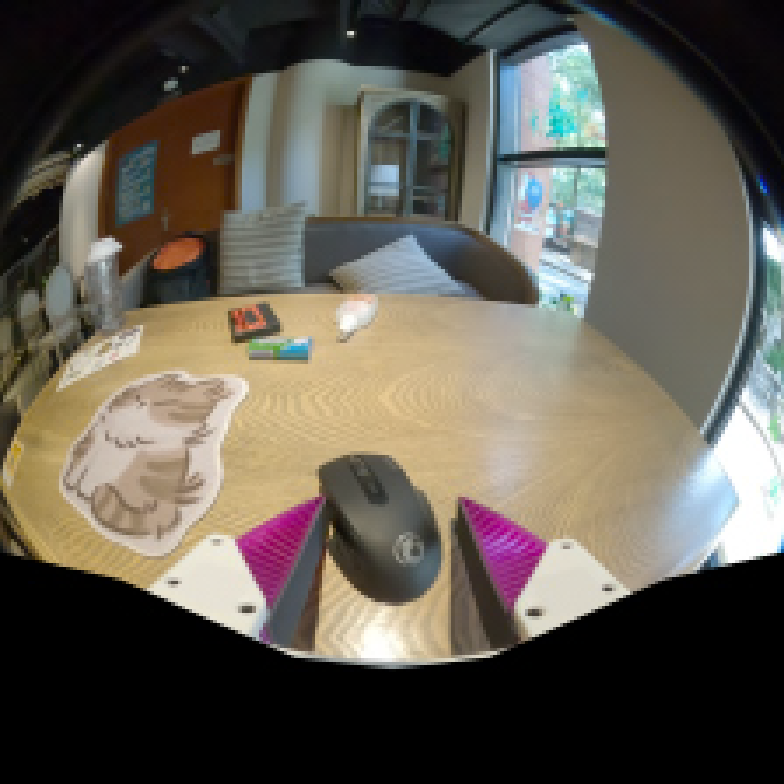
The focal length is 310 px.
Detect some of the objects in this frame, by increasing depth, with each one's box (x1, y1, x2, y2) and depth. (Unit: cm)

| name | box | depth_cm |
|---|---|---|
| green and blue box | [245, 336, 312, 360] | 37.4 |
| black and red box | [228, 304, 280, 343] | 44.8 |
| white plastic bottle | [336, 294, 378, 343] | 47.6 |
| black and orange backpack | [144, 231, 210, 304] | 100.9 |
| striped pillow | [217, 203, 308, 294] | 120.8 |
| striped pillow | [329, 234, 462, 298] | 121.1 |
| gray sofa | [122, 217, 539, 312] | 125.8 |
| wooden glass cabinet | [357, 88, 462, 220] | 172.8 |

